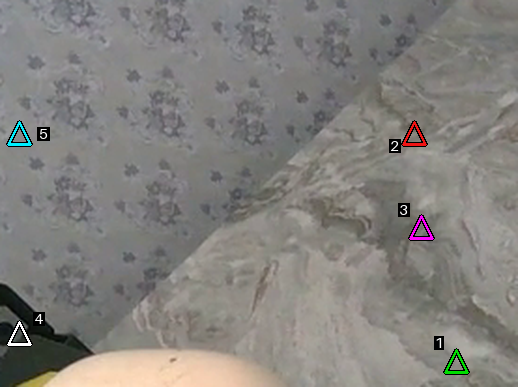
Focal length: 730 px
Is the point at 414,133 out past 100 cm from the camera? nope
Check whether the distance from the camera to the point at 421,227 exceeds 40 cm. yep
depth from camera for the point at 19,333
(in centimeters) 18.6
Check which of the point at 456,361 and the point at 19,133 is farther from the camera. point at 19,133
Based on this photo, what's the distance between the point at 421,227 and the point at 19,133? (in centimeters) 34.7
